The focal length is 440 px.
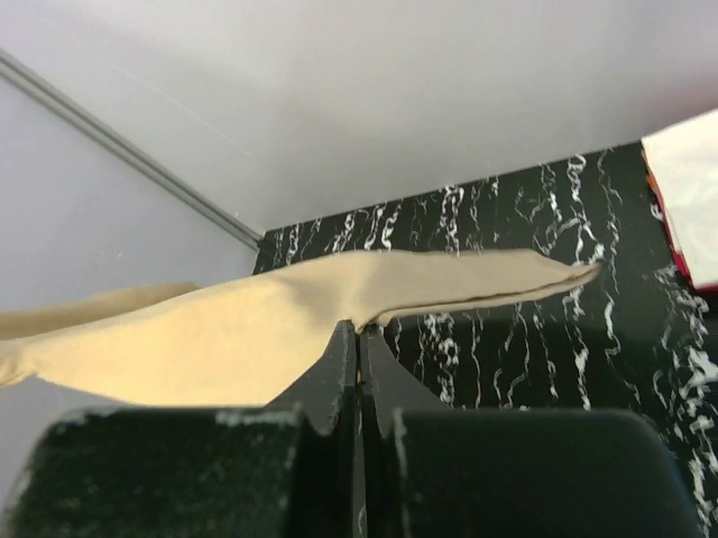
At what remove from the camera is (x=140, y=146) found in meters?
0.87

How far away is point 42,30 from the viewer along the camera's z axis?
65.0cm

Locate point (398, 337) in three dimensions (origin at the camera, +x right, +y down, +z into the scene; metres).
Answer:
(0.059, 0.108, 0.740)

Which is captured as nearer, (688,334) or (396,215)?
(688,334)

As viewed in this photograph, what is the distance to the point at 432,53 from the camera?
0.59 metres

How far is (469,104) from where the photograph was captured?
65.7cm

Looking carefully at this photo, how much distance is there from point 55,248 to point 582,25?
0.88 m

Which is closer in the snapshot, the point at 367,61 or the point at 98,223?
the point at 367,61

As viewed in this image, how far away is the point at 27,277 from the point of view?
28.58 inches

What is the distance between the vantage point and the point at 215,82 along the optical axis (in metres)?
0.69

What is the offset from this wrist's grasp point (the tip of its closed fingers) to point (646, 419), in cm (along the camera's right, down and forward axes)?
(32.6, 14.8, 34.8)

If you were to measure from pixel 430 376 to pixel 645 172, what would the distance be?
436mm

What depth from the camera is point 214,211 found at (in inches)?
40.67

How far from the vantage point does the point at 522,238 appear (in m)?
0.70

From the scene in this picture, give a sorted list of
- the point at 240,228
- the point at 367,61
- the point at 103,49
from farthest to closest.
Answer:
1. the point at 240,228
2. the point at 103,49
3. the point at 367,61

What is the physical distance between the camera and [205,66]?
2.181 ft

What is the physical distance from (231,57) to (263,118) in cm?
12.0

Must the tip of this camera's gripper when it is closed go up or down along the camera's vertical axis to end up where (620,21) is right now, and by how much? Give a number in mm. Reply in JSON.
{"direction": "up", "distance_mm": 316}

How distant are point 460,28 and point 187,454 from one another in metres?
0.62

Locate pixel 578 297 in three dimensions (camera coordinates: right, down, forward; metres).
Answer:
(0.297, 0.033, 0.604)

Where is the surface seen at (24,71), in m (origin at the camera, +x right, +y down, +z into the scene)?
(-0.566, -0.339, 0.725)

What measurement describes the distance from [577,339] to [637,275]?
0.12m

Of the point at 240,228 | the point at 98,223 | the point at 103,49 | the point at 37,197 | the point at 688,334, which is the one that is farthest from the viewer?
the point at 240,228

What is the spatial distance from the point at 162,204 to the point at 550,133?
0.77 meters

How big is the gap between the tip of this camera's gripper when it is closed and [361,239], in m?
0.76

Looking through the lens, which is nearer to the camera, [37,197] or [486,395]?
[486,395]

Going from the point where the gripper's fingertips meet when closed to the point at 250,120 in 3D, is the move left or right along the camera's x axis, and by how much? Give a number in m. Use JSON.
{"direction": "left", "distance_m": 0.193}
